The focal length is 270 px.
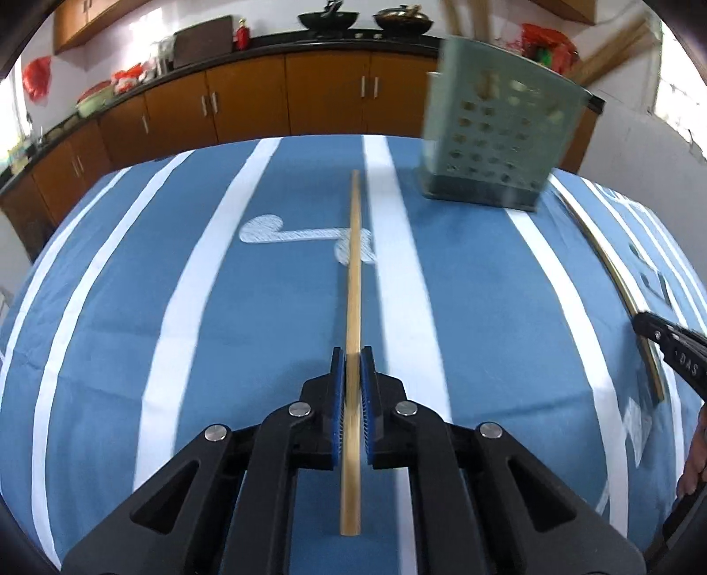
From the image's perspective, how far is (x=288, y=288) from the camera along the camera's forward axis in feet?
0.510

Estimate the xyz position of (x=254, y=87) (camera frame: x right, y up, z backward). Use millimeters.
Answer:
(-440, 892, -923)

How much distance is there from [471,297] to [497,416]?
0.238ft

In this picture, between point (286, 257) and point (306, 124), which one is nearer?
point (286, 257)

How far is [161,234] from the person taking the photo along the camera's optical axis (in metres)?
0.186

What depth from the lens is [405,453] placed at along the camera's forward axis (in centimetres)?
6.1

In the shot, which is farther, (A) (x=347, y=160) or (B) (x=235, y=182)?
(A) (x=347, y=160)

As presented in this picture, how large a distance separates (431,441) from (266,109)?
1358 mm

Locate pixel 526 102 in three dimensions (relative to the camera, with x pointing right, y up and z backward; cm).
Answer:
(13.1, 13.9, -13.9)

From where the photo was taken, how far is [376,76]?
949 millimetres

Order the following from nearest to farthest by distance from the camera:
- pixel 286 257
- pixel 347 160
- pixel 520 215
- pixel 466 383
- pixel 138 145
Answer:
pixel 466 383
pixel 286 257
pixel 520 215
pixel 347 160
pixel 138 145

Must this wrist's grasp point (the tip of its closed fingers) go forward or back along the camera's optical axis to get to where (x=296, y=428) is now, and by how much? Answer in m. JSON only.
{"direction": "back", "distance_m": 0.063}

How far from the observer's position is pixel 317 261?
0.169 m

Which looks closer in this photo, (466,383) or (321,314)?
(466,383)

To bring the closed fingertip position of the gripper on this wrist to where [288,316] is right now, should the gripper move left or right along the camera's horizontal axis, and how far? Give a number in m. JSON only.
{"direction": "left", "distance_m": 0.034}

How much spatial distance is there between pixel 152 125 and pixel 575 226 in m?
1.632

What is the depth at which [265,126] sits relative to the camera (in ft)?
3.580

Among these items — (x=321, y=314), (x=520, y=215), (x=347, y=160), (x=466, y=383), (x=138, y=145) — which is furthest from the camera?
(x=138, y=145)

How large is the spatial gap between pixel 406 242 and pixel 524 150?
5.38 inches

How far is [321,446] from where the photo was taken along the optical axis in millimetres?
63

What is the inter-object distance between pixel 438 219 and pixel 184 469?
0.213m

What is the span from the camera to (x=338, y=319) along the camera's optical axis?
0.470 ft

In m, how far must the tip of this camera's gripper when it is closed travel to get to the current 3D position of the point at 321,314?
0.030

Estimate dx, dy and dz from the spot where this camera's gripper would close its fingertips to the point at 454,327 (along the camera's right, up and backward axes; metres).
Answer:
(0.056, 0.013, -0.011)

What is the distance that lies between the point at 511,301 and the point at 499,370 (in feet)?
0.166

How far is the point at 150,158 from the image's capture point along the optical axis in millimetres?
1061

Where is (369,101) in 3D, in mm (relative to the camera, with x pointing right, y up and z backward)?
(78, 857, -1046)
